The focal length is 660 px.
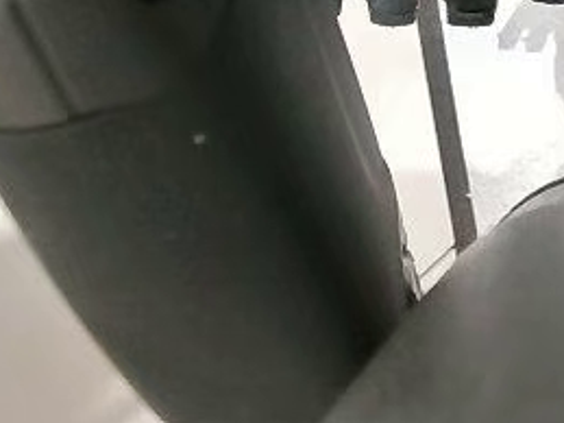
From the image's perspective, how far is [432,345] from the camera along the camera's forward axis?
7.7 cm

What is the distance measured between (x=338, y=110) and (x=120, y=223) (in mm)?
24

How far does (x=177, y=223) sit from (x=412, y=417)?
31 millimetres

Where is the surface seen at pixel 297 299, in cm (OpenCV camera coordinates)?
(0.2, 0.9, 7.2)

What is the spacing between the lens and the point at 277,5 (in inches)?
2.34

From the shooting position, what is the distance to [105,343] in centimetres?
7.7

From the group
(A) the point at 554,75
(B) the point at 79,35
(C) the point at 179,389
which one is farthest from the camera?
(A) the point at 554,75

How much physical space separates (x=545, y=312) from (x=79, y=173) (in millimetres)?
54

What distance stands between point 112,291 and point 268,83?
26mm

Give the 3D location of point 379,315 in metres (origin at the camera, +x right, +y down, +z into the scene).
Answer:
(0.012, 0.012, 0.081)

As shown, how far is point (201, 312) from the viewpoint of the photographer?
0.231ft

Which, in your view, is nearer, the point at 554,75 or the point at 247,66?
the point at 247,66

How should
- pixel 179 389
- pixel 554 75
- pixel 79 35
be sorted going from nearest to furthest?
1. pixel 79 35
2. pixel 179 389
3. pixel 554 75

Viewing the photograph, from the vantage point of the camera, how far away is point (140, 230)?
64 mm

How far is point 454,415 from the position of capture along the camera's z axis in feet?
0.222

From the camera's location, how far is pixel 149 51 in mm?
55

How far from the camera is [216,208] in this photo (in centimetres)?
6.4

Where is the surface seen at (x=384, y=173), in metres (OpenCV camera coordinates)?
(0.012, -0.005, 0.082)

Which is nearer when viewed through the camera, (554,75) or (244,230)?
(244,230)

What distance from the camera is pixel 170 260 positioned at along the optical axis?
0.066m

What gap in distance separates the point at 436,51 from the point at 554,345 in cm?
57.3
